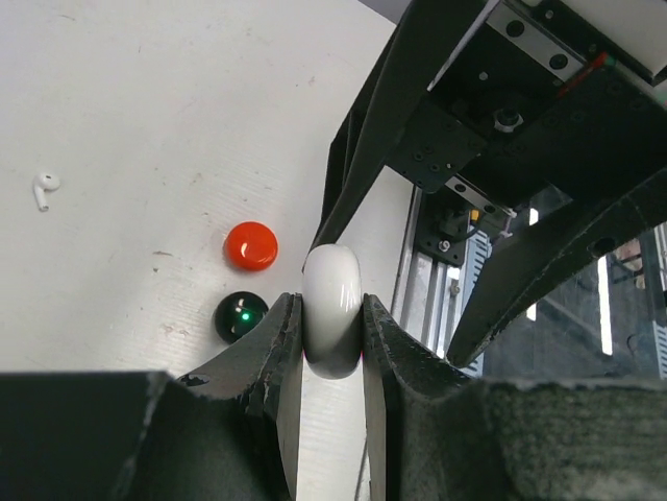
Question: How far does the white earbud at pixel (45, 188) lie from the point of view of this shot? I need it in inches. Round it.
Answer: 13 in

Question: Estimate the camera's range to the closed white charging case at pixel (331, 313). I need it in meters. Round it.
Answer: 0.13 m

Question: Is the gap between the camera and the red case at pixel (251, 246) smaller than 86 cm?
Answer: yes

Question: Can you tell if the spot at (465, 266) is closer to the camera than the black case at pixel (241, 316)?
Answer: no

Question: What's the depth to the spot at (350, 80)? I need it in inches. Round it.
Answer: 21 in

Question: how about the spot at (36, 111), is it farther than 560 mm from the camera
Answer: no

